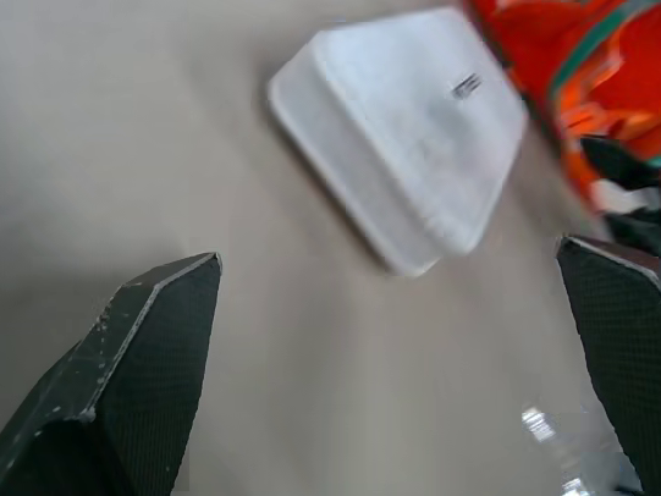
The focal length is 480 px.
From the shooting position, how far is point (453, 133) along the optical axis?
18.4 centimetres

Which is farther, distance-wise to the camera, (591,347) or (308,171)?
(308,171)

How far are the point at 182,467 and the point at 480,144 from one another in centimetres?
16.4

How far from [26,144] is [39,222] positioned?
0.02 meters

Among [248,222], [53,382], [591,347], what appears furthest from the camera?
[248,222]

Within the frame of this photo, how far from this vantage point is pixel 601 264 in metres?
0.08

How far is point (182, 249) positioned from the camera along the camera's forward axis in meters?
0.11

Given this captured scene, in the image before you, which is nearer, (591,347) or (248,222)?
(591,347)

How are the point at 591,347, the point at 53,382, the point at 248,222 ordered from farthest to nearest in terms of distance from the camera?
the point at 248,222, the point at 591,347, the point at 53,382

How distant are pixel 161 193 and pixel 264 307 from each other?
0.04m

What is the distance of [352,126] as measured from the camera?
14.6cm

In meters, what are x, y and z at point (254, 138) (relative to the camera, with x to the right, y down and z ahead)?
(-0.022, -0.033, 0.144)

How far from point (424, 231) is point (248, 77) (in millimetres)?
75

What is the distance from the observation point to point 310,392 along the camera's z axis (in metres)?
0.12

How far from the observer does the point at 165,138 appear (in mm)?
121

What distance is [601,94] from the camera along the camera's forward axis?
0.35m

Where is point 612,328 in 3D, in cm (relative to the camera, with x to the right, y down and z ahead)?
(4.6, 1.3, 7.7)

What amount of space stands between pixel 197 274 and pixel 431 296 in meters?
0.10

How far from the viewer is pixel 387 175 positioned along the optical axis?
148 millimetres

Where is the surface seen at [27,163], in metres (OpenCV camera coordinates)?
(-0.060, -0.017, 0.096)

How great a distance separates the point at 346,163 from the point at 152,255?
0.07m

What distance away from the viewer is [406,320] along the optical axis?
0.502 ft

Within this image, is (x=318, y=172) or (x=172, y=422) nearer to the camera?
(x=172, y=422)
